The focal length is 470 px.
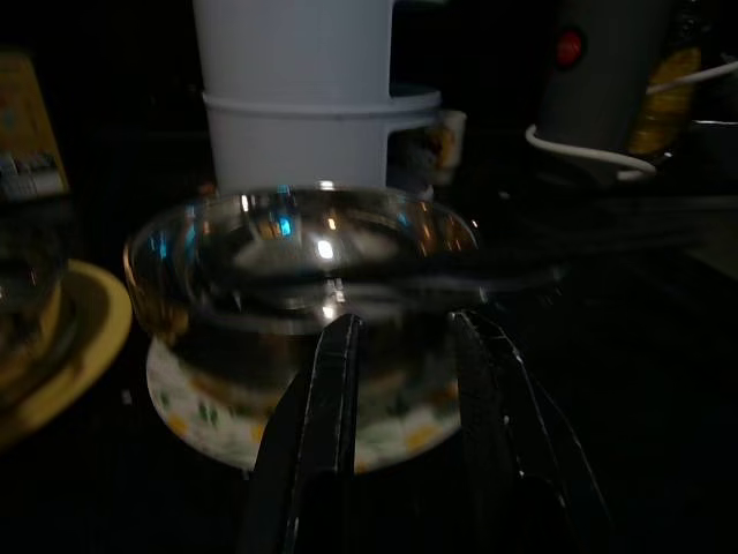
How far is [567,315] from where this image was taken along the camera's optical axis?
307mm

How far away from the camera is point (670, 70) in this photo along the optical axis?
0.596 m

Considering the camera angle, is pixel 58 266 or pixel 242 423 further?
pixel 58 266

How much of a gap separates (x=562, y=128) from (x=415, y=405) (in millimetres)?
464

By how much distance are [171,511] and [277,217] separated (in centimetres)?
16.6

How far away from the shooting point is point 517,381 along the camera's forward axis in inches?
3.19

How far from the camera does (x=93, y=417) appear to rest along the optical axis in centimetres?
22.1

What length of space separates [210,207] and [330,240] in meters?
0.072

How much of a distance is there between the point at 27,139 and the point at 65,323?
13.14 inches

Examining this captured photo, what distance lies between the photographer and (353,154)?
1.333 ft

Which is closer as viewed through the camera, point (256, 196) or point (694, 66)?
point (256, 196)

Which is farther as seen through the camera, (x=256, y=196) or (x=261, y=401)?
(x=256, y=196)

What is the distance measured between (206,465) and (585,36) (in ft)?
1.820

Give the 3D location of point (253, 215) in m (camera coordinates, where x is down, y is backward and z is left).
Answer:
(-0.034, -0.283, 0.070)

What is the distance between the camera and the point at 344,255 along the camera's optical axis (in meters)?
0.278

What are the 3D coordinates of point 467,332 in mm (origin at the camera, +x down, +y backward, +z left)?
(13, -99, -21)

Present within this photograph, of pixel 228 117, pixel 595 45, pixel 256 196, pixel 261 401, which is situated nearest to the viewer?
pixel 261 401

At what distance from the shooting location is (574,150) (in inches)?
21.37

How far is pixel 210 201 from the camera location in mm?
277

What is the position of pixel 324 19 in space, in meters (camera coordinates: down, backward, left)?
(-0.195, -0.362, 0.035)

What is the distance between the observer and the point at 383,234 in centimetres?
28.1

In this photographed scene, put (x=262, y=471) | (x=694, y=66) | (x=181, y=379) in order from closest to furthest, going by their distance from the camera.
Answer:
(x=262, y=471), (x=181, y=379), (x=694, y=66)

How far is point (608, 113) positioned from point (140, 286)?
0.541m
